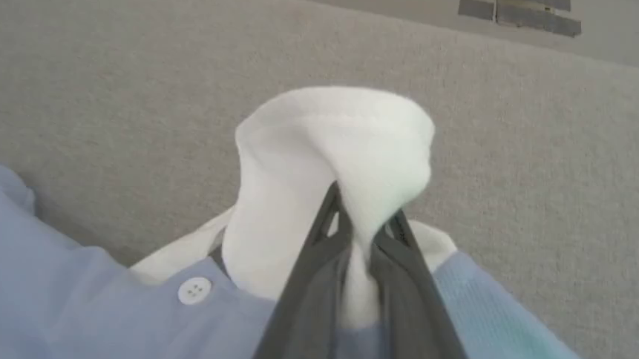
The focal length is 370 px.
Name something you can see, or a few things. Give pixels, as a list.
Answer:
- white collar (332, 142)
- placket buttons (194, 290)

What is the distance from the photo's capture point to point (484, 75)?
0.254m

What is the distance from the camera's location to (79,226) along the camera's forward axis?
0.736ft

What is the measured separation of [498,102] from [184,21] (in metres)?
0.242

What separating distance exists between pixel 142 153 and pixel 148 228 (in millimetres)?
50

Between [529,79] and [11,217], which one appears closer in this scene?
[11,217]

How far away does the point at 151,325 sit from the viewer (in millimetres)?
152

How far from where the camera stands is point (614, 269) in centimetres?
19.6

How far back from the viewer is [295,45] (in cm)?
26.9

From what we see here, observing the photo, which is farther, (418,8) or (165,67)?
(418,8)

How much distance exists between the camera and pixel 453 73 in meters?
0.255

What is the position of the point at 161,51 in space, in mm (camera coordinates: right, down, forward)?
(-115, -94, 271)

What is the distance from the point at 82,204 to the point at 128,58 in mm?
110

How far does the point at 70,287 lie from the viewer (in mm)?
174

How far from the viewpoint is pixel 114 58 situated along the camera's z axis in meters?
0.270

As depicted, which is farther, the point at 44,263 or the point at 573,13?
the point at 573,13

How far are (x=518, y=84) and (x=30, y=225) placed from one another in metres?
0.304

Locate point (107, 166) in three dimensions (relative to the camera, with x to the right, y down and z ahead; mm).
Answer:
(-131, -8, 237)
